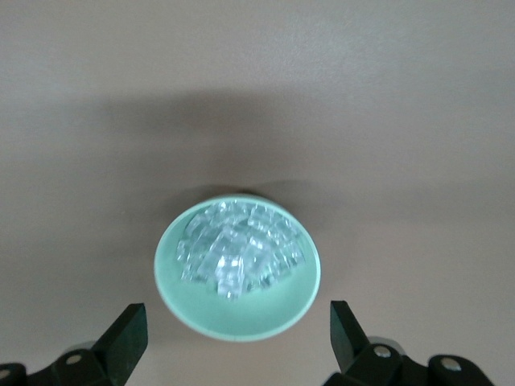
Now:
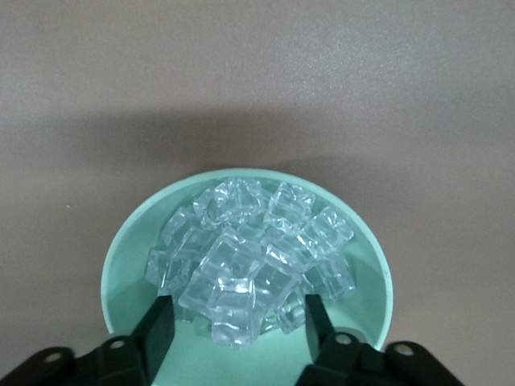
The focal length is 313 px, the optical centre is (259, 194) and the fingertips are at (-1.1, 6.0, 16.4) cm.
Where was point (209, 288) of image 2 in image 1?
[216, 262]
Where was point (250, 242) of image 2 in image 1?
[240, 235]
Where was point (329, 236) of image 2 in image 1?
[286, 232]
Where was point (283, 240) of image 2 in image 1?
[260, 233]
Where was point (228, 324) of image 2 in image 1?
[227, 284]
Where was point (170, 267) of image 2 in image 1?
[192, 250]
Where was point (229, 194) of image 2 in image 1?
[227, 207]
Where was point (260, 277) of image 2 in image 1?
[246, 256]
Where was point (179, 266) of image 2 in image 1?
[198, 249]
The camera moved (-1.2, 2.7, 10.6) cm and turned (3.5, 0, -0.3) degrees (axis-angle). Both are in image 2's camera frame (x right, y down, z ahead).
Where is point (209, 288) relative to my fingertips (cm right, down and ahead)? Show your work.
Same point in image 1: (216, 262)
Lens distortion: small
Without the rotation = (216, 262) rotated by (-3.5, 0, 0.3) degrees = (215, 282)
Parallax in x = 215 − 209 = 6 px, too small to triangulate
Depth by eye ≈ 17.7 cm
Right of the camera = (x − centre x) × depth ÷ focal length = (209 − 259) × 17.7 ÷ 313 = -2.8 cm
Down from the camera = (y − centre y) × depth ÷ focal length = (288 − 194) × 17.7 ÷ 313 = 5.3 cm
From the fingertips = (right, down, depth) − fingertips = (-2.8, 5.3, 17.7) − (-1.1, 6.0, 16.4) = (-1.7, -0.7, 1.3) cm
Between the fingers? maybe
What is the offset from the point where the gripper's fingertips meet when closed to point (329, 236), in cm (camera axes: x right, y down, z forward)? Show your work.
Same point in image 1: (286, 232)
Lens distortion: small
Without the rotation = (286, 232) rotated by (-3.5, 0, 0.3) degrees = (286, 252)
Parallax in x = 286 − 329 = -43 px
Pixels from centre = 286 − 259 = 27 px
Depth = (focal length × move right − pixels from centre × move ahead) ÷ parallax = (313 × (-1.2) − 27 × 10.6) ÷ (-43) = (-375.6 − 286.2) ÷ (-43) = -661.8 ÷ (-43) = 15.4 cm
Right of the camera = (x − centre x) × depth ÷ focal length = (329 − 259) × 15.4 ÷ 313 = 3.4 cm
Down from the camera = (y − centre y) × depth ÷ focal length = (236 − 194) × 15.4 ÷ 313 = 2.1 cm
From the fingertips = (right, down, depth) − fingertips = (3.4, 2.1, 15.4) − (-1.1, 6.0, 16.4) = (4.5, -3.9, -1.0) cm
Between the fingers? no
